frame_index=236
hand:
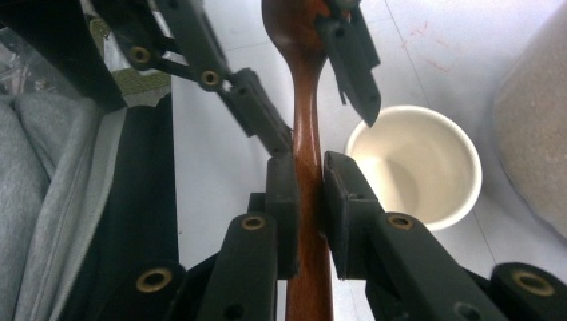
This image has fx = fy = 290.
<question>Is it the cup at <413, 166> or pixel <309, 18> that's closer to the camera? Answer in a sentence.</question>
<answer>It looks like pixel <309, 18> is nearer.</answer>
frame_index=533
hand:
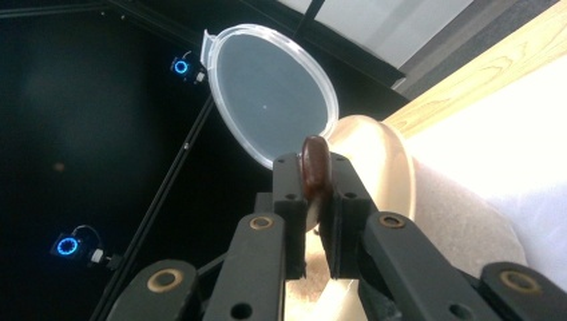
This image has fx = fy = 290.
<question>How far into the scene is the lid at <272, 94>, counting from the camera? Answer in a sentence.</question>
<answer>It's roughly 0.248 meters from the lens.</answer>
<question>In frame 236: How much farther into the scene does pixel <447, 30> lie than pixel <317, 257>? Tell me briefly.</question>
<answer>Looks like 0.159 meters.</answer>
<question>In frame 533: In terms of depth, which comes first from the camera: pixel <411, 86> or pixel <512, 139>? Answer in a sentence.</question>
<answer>Pixel <512, 139> is closer.</answer>
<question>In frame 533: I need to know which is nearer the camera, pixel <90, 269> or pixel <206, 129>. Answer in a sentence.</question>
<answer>It looks like pixel <90, 269> is nearer.</answer>
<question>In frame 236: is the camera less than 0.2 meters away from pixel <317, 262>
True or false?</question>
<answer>True</answer>
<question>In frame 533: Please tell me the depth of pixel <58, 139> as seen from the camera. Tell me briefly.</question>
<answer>Estimated at 1.079 meters.</answer>
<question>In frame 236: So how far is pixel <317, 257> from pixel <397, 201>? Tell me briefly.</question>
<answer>About 0.127 meters apart.</answer>
